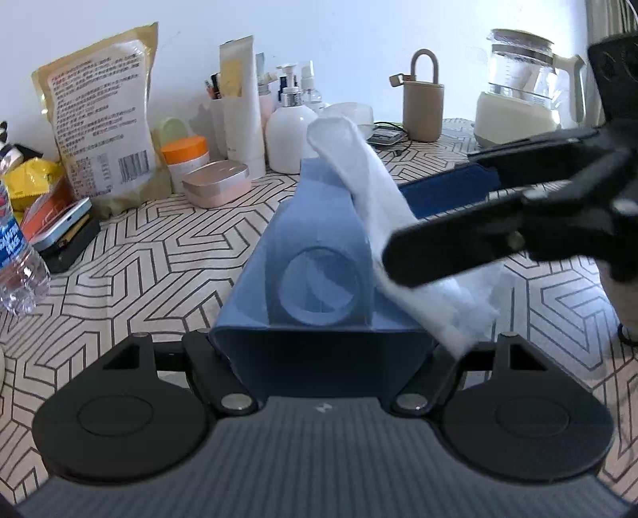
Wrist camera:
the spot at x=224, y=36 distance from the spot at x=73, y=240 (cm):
38.7
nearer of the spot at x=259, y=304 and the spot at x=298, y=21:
spot at x=259, y=304
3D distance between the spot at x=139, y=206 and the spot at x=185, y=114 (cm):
18.5
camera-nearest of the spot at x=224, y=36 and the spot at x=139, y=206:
spot at x=139, y=206
